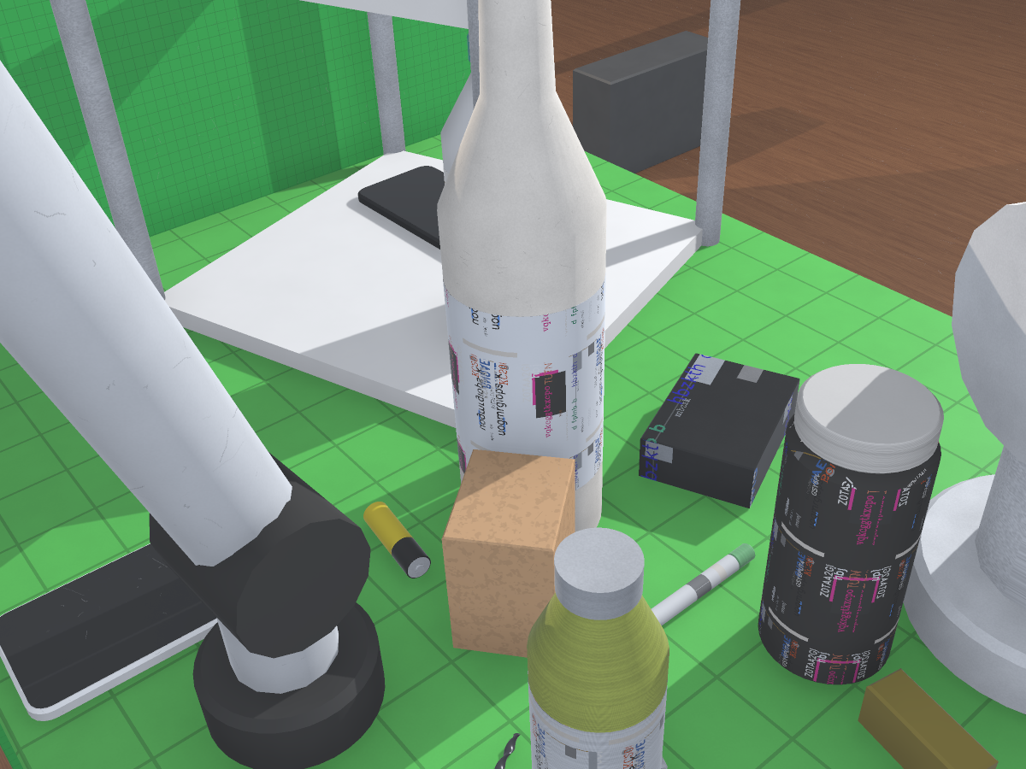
Now determine: the jar @ <848, 520> or the point at <586, 678>, which is farther from the camera? Answer: jar @ <848, 520>
Work out whether the box @ <719, 429> or the point at <940, 186> is the more distant one. Answer: point at <940, 186>
how far the bottle @ <598, 660> from the point at <338, 678>
(Unit: mm) Number only. Answer: 148
